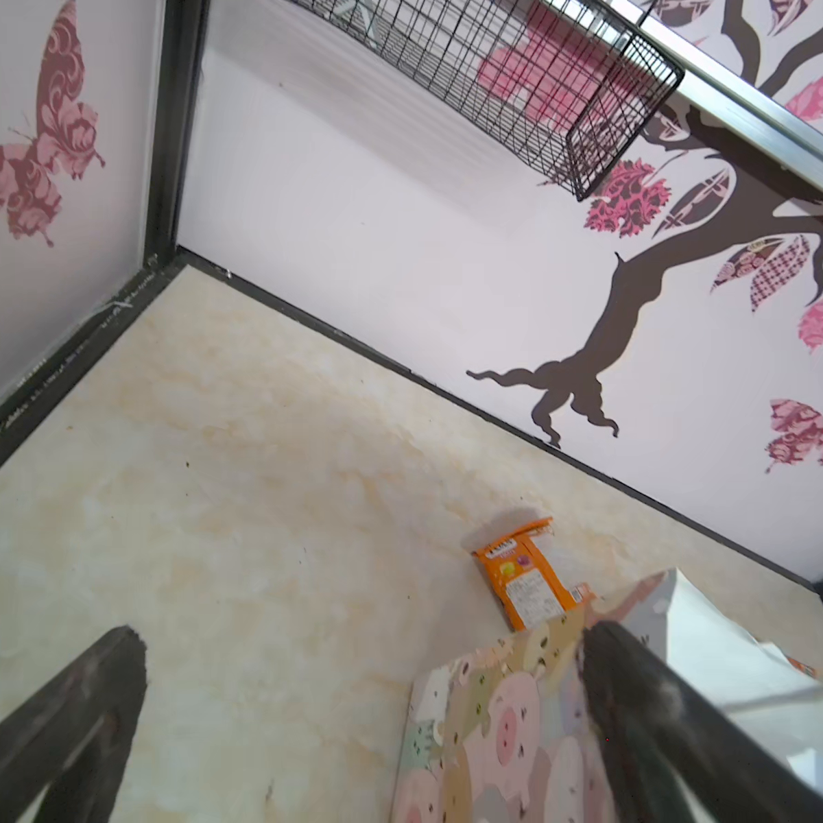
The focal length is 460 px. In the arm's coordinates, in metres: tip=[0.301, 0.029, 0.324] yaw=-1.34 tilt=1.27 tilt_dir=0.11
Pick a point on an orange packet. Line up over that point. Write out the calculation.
Orange packet: at (524, 581)
Spot straight below the gripper: (182, 813)
Error right in the picture ≈ 0.300 m
Error up in the picture ≈ 0.177 m
Picture right, in the arm's axes = (cos(yaw), sin(yaw)) = (cos(-1.34), sin(-1.34)) = (0.229, -0.973)
Picture up, in the arm's axes = (-sin(yaw), cos(yaw)) = (0.973, 0.229)
Move = error right × picture right + error up × picture up = 0.300 × (0.229, -0.973) + 0.177 × (0.973, 0.229) = (0.241, -0.251) m
New position = tip + move = (0.301, 0.029) + (0.241, -0.251) = (0.542, -0.222) m
Distance to move = √(0.241² + (-0.251)²) = 0.348 m
Lined up already (within 0.02 m)? 0.348 ≥ 0.02, so no
